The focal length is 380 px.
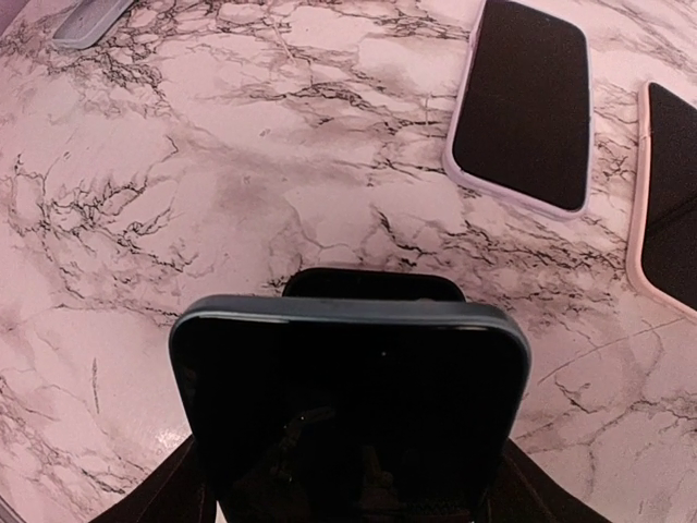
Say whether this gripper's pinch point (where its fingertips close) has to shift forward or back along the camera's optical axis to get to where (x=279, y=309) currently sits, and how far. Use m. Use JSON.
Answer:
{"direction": "back", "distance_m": 0.023}

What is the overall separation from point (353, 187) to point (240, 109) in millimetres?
81

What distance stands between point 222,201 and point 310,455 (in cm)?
13.5

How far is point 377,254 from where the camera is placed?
164 millimetres

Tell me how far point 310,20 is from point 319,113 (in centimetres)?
8.1

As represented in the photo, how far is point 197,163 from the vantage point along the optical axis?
7.30 inches

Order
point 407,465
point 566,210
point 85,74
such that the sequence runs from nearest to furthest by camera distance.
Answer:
1. point 407,465
2. point 566,210
3. point 85,74

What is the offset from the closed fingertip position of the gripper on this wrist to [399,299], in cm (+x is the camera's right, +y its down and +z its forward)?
(2.4, -3.5, 6.3)

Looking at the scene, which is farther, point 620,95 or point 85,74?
point 85,74

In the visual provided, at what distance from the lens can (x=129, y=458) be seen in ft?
0.483

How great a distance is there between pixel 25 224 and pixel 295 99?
19.7 centimetres

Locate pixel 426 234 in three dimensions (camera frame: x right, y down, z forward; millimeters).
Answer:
(39, -11, 165)

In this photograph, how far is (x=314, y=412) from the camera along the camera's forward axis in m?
0.074

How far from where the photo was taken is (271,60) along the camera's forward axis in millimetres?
201

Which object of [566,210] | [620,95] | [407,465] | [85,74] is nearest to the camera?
[407,465]

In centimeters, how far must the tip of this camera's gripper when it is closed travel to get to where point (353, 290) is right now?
7.6

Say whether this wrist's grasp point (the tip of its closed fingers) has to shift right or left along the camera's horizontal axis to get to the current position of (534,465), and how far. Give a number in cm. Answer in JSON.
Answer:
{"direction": "right", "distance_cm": 4.2}

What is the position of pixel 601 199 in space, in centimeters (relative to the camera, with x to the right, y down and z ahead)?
(13.7, -3.1, 16.2)

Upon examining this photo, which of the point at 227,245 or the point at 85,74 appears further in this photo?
the point at 85,74

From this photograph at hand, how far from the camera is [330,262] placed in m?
0.165

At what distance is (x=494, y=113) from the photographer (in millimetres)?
165

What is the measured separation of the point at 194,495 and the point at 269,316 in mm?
53

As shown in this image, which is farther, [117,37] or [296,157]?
[117,37]

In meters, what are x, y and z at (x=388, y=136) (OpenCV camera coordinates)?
(0.024, -0.061, 0.180)

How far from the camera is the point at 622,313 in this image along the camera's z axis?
0.481ft

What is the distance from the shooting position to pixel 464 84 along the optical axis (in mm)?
172

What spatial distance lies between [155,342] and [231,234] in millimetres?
64
